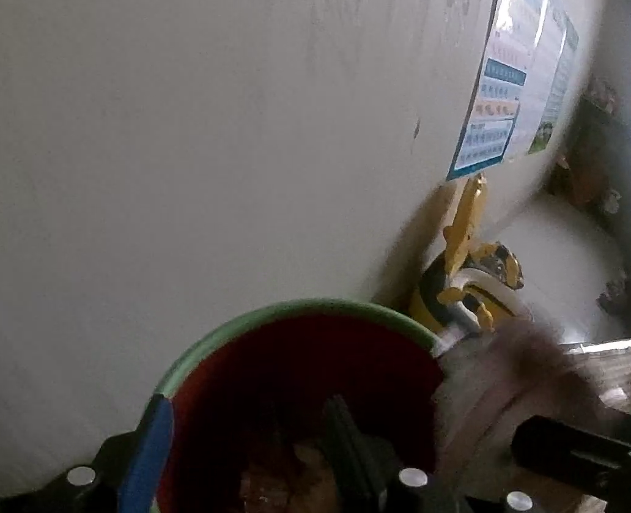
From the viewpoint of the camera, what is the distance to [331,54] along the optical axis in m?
0.35

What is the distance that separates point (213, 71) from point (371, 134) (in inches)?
10.11

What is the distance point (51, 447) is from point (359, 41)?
2.011 ft

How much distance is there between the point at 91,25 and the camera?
18.1 cm

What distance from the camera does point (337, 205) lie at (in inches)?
20.22

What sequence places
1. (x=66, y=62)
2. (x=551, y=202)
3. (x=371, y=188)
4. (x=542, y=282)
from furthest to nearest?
(x=551, y=202), (x=542, y=282), (x=371, y=188), (x=66, y=62)

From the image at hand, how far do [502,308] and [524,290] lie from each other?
0.41 metres

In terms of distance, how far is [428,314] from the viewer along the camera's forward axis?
82.7 centimetres

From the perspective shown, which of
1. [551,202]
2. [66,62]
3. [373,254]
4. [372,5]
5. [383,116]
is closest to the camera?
[66,62]

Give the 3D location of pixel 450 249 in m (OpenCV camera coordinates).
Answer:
(0.293, -0.023, 0.780)

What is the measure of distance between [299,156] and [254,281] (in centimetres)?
16.8

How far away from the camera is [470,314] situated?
0.74 meters

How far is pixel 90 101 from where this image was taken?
213 millimetres

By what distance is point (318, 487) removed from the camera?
0.27 m

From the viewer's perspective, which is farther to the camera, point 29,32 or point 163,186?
point 163,186

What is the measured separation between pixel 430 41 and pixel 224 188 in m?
0.36

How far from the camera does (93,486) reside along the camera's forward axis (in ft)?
0.20

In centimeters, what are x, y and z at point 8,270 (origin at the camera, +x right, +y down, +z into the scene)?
(-23.6, 0.2, 22.1)

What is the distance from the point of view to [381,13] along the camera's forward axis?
0.36m

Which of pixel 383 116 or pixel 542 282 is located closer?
pixel 383 116

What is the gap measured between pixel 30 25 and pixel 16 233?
0.507 feet

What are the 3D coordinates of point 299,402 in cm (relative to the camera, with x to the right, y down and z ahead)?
(-1.2, 12.7, 31.0)

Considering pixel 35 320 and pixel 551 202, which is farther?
pixel 551 202
